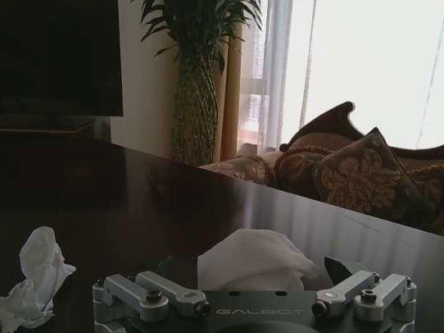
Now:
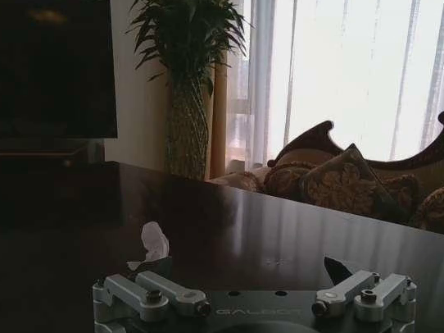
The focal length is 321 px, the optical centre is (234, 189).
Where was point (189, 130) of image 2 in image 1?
[197, 109]
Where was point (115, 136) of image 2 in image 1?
[122, 114]
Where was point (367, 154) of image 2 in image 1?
[390, 141]
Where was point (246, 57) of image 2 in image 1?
[262, 32]
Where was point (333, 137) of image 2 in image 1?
[353, 120]
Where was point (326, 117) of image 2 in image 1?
[346, 98]
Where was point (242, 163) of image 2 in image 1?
[255, 147]
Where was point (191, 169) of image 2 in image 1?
[198, 151]
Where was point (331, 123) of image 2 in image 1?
[352, 104]
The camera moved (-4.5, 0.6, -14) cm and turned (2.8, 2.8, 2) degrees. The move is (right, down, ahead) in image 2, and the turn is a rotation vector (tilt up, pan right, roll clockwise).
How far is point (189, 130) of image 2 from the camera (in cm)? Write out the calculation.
In image 1: (197, 109)
Lens distortion: small
With the camera's turn undone = (197, 109) rotated by (-2.8, -2.8, -2) degrees = (179, 127)
Parallax in x = 179 - 189 = -10 px
Pixels from centre = 179 - 234 = -55 px
Depth = (focal length · move right - pixels from centre · move ahead) / parallax = (321 · (-4.5) - (-55) · (-14)) / (-10) = (-1444.5 - 770) / (-10) = -2214.5 / (-10) = 221.4 cm
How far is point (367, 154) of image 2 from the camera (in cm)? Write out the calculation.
In image 1: (390, 141)
Lens distortion: small
With the camera's turn undone = (390, 141) rotated by (-2.8, -2.8, -2) degrees = (369, 153)
Parallax in x = 369 - 367 = 2 px, too small to triangulate
Depth by eye ≈ 217.8 cm
